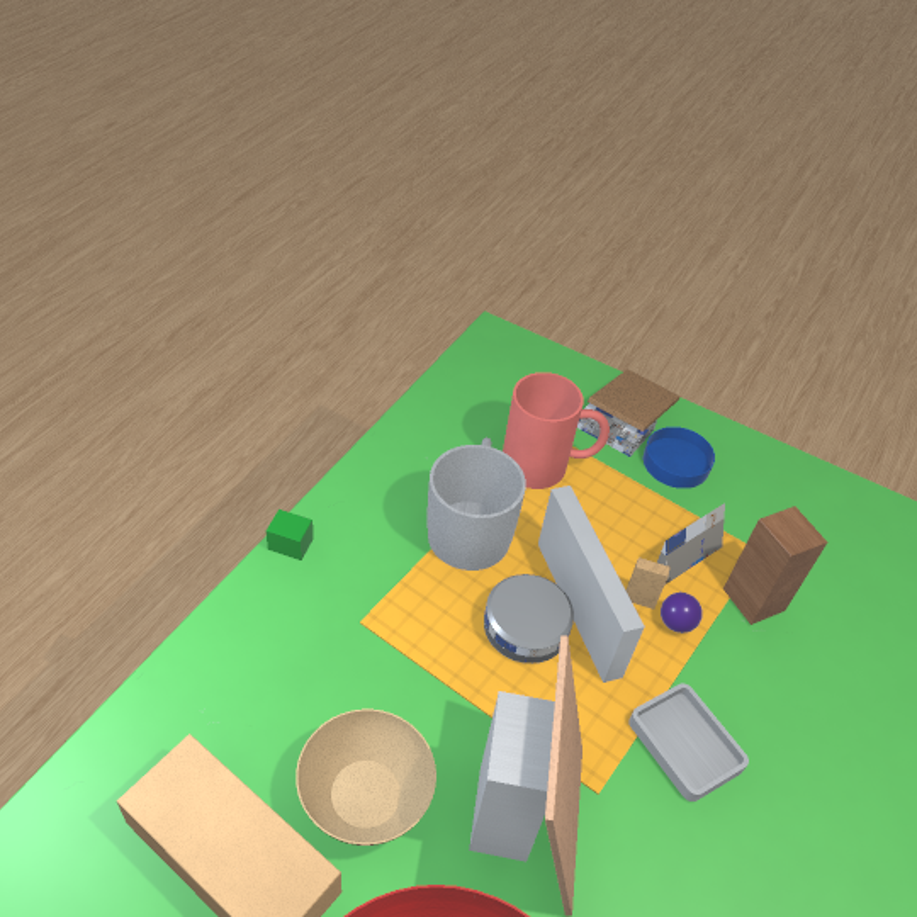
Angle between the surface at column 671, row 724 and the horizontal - 0°
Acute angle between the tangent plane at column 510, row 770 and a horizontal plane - 0°
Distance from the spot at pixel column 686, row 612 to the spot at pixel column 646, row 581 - 4.8 cm
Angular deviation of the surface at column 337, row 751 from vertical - 40°
